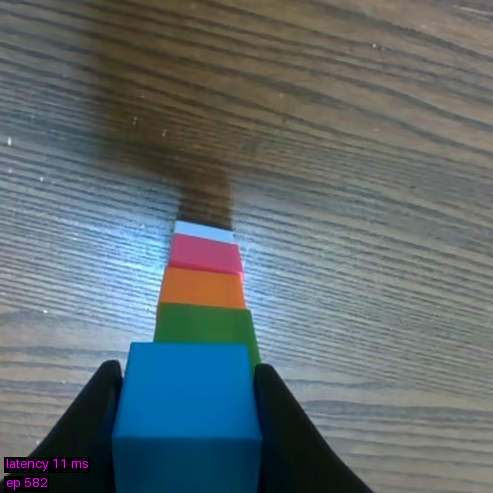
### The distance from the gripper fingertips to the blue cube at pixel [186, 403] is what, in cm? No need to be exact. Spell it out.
two centimetres

